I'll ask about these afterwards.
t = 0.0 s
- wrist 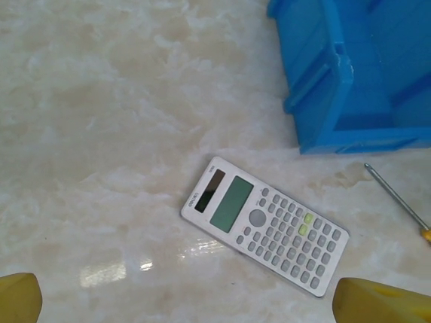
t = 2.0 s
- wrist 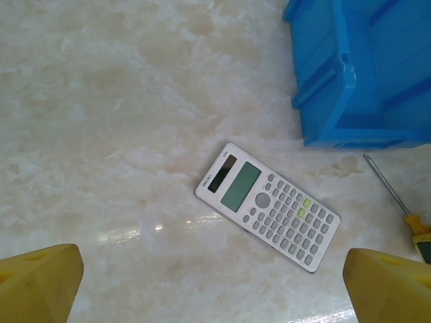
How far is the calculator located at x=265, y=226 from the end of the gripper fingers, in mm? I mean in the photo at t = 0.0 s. Around 232 mm.
